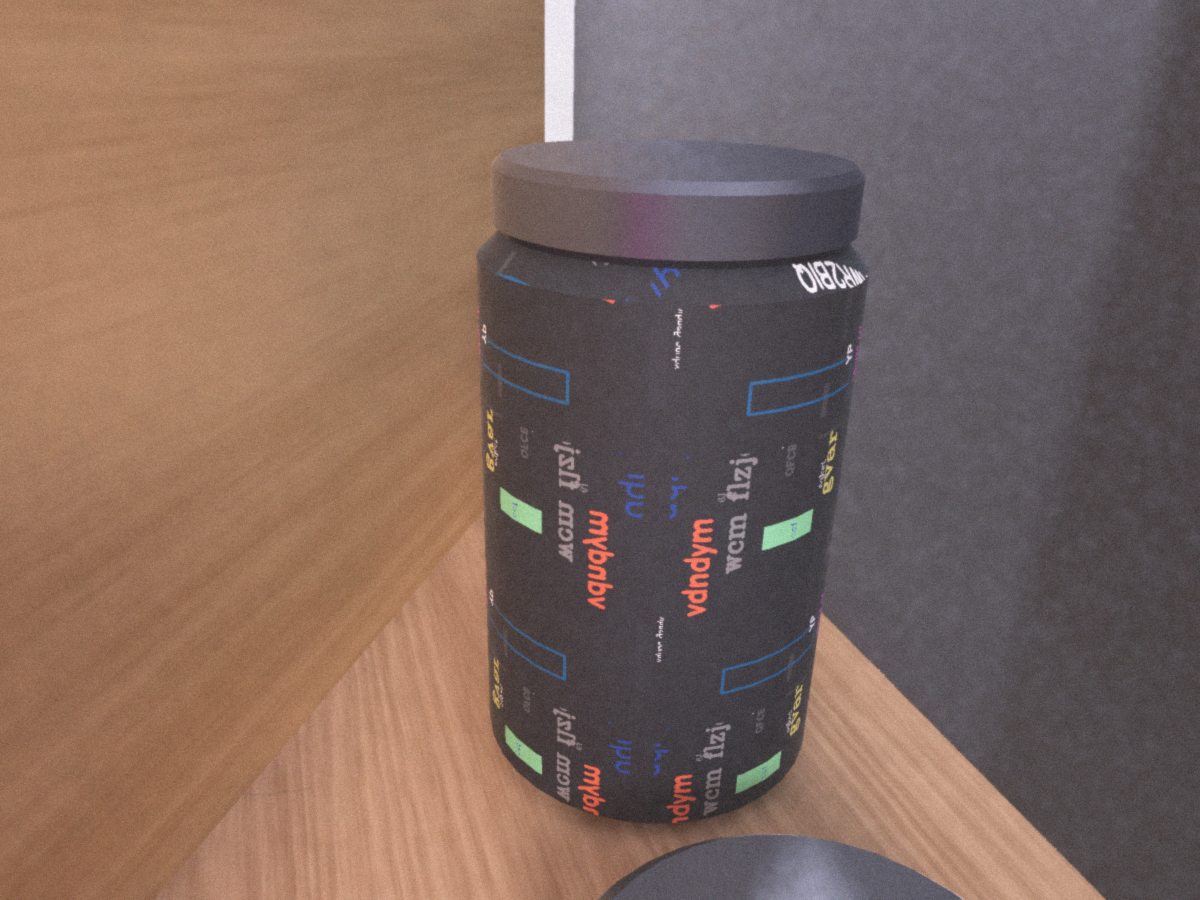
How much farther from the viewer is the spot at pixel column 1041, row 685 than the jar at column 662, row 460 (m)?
0.162m.
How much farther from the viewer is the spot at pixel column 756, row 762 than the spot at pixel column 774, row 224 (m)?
0.049m.
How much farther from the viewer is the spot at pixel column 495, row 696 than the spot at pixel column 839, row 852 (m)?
0.060m.
